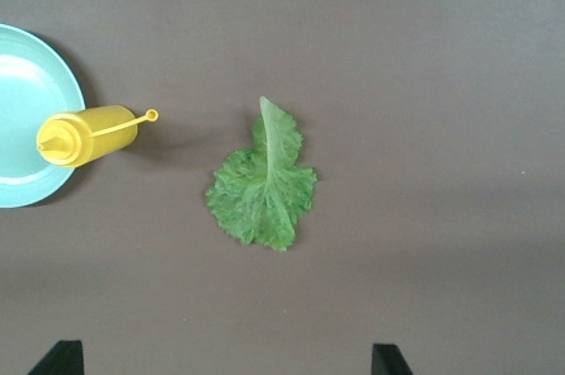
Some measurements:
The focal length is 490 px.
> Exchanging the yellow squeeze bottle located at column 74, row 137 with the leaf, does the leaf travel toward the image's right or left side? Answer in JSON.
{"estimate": "left"}
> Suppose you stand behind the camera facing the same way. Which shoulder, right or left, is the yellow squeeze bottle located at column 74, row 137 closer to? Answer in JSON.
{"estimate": "left"}
